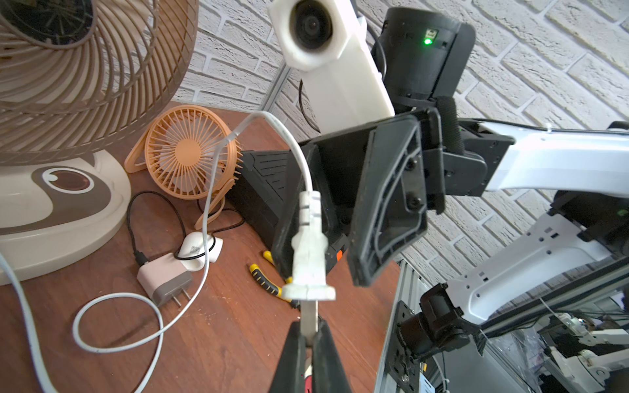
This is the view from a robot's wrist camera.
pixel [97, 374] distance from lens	19 cm
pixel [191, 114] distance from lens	31 cm
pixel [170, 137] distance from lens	31 cm
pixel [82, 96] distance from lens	16 cm
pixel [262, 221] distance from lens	38 cm
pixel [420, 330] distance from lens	43 cm
